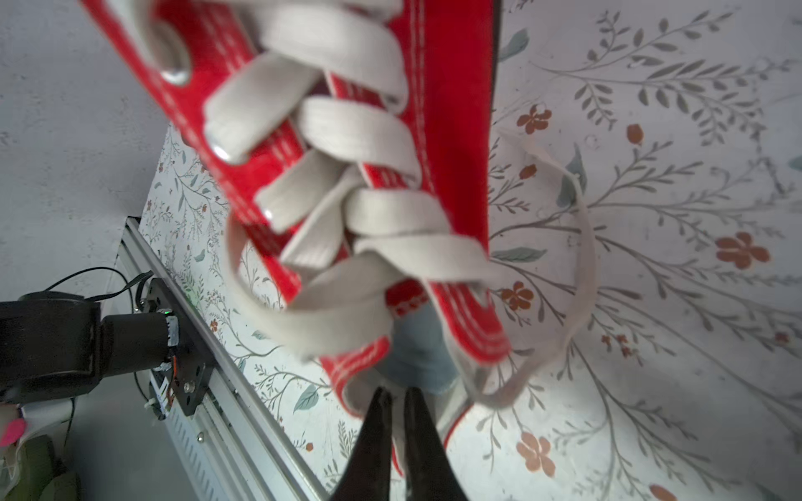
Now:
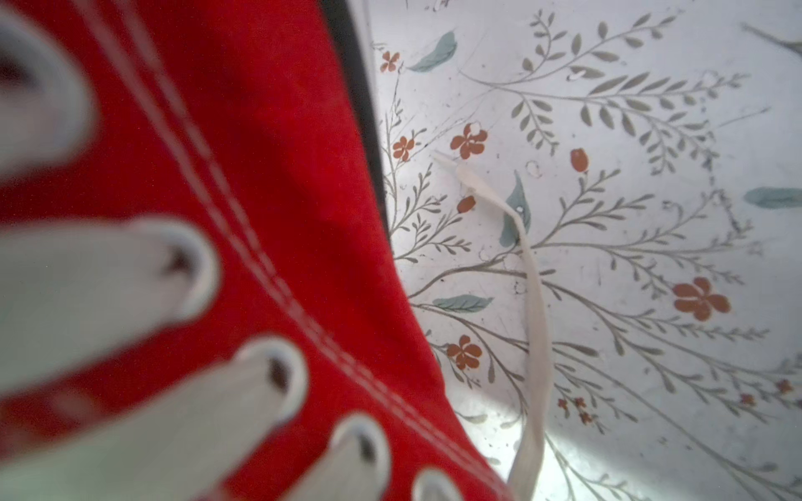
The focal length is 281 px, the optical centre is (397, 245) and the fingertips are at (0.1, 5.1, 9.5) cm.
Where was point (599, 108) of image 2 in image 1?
[656, 90]
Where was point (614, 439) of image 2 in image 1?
[652, 370]
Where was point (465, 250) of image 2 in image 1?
[524, 210]
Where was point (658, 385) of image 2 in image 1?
[697, 324]
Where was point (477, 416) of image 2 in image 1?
[525, 350]
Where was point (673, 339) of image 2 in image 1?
[713, 285]
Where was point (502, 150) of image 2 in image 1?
[564, 126]
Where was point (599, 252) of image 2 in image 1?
[648, 211]
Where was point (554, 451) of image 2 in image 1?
[595, 380]
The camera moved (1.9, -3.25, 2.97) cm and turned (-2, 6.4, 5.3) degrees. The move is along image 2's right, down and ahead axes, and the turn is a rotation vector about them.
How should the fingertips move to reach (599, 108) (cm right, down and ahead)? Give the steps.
In image 1: (656, 90)
Lens distortion: small
With the camera's turn undone = (656, 90) rotated by (2, -6.4, -5.3) degrees = (593, 71)
Disparity in y = 71 - 108 = -37 px
Pixels from centre = 71 - 245 = -174 px
Depth = (focal length · move down - pixels from centre · move ahead) / disparity = (281 · (-3.25) - (-174) · 2.97) / (-37) = (-913.25 - (-516.78)) / (-37) = -396.47 / (-37) = 10.7 cm
Right of the camera ≈ 7.7 cm
Down from the camera ≈ -4.9 cm
Offset = (right, down, depth) - fingertips = (7.7, -4.9, 10.7) - (0.1, 5.1, 9.5) = (7.6, -10.0, 1.2) cm
If I closed now, would that point be between the fingertips? no
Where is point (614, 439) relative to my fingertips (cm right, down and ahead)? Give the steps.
In image 1: (652, 370)
Lens distortion: small
With the camera's turn undone = (652, 370) rotated by (2, -6.4, -5.3) degrees = (606, 328)
Disparity in y = 328 - 439 = -111 px
Pixels from centre = 328 - 245 = 83 px
Depth = (focal length · move down - pixels from centre · move ahead) / disparity = (281 · (-3.25) - 83 · 2.97) / (-111) = (-913.25 - 246.51) / (-111) = -1159.76 / (-111) = 10.4 cm
Right of the camera ≈ 8.0 cm
Down from the camera ≈ 6.7 cm
Offset = (right, down, depth) - fingertips = (8.0, 6.7, 10.4) - (0.1, 5.1, 9.5) = (7.9, 1.6, 0.9) cm
If I closed now, would that point be between the fingertips? no
